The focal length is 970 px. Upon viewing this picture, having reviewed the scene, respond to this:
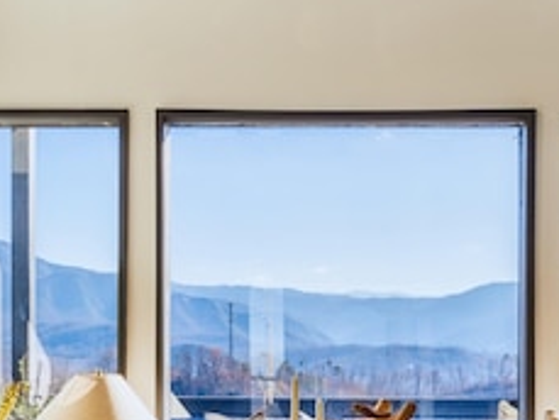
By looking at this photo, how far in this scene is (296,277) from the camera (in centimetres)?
497

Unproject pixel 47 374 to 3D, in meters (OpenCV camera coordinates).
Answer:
(-1.15, 0.83, 4.95)

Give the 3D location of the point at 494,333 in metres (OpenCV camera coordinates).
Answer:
(1.09, 0.62, 4.82)

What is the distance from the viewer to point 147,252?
4945 millimetres

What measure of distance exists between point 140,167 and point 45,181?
0.50 metres

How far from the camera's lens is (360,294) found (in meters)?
4.93

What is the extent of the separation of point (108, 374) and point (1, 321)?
84 cm

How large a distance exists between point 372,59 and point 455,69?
42cm

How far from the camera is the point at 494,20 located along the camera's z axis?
193 inches

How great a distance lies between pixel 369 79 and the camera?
494 centimetres

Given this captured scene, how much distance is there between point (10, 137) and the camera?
5136 mm

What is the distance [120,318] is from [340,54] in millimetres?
1706

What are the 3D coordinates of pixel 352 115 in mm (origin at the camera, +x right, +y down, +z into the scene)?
(374, -464, 4951)

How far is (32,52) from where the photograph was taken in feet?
16.7

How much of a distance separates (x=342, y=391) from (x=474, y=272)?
911 mm

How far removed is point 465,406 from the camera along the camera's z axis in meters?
4.79

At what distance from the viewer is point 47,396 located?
16.2ft

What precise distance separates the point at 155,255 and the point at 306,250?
29.7 inches
